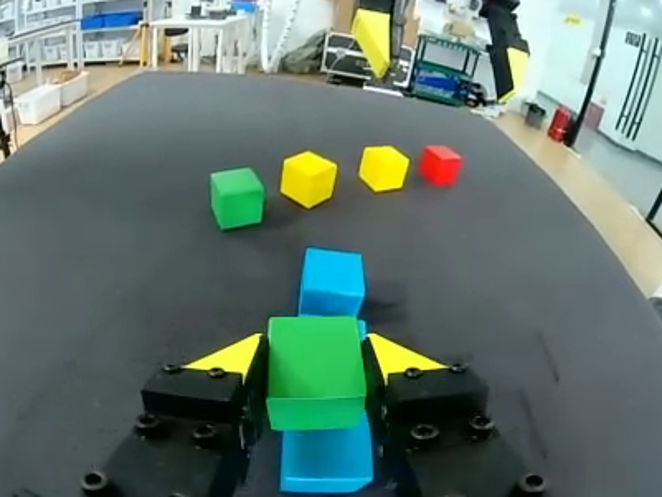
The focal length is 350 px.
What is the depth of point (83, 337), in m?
0.14
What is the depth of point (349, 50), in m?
3.40
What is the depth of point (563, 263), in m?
0.26
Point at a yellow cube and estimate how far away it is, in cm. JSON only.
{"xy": [307, 179], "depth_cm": 25.9}
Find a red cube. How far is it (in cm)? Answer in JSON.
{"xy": [439, 162], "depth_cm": 32.8}
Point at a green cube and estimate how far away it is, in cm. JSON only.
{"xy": [314, 352], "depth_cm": 9.5}
